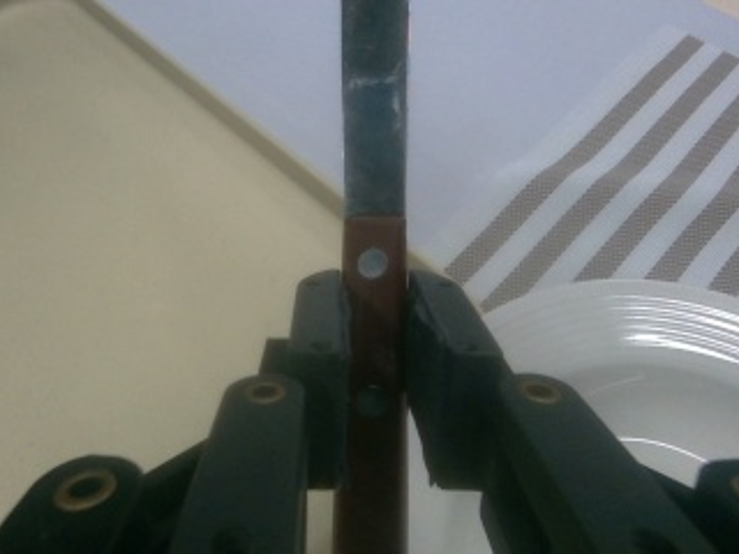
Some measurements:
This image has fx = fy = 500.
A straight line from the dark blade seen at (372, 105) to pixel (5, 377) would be 7.9 in long.
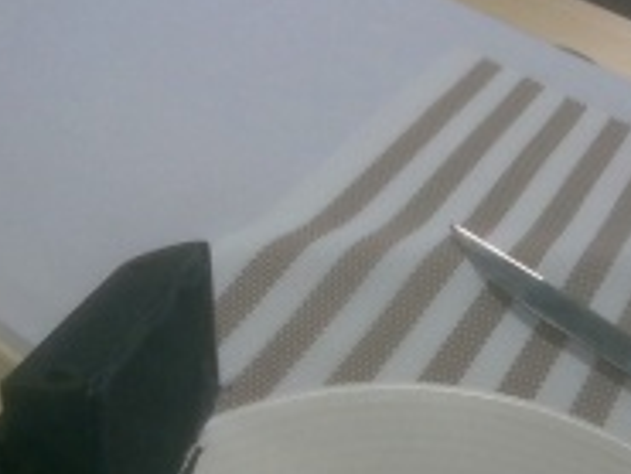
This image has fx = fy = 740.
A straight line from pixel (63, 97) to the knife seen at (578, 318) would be 8.9 in long.
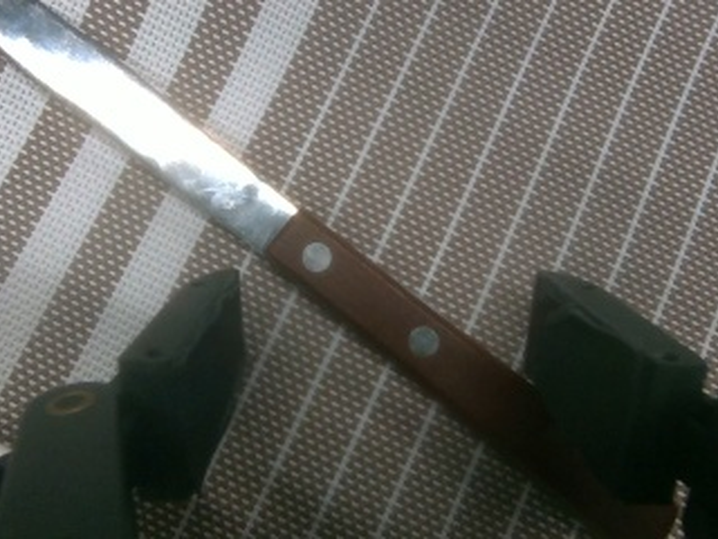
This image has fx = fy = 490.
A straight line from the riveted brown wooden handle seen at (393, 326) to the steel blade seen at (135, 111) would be 3.1 in long.
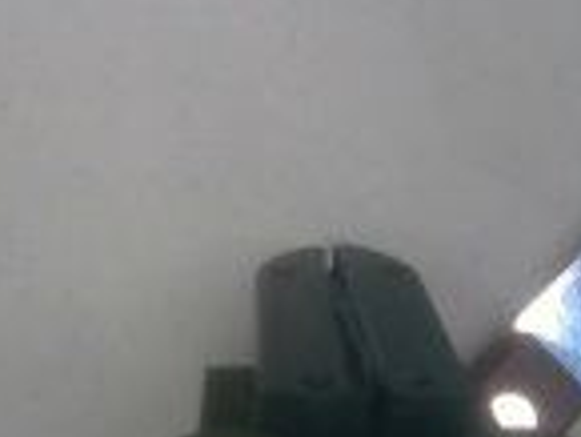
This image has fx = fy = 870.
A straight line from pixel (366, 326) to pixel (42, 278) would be 2.2 in long.
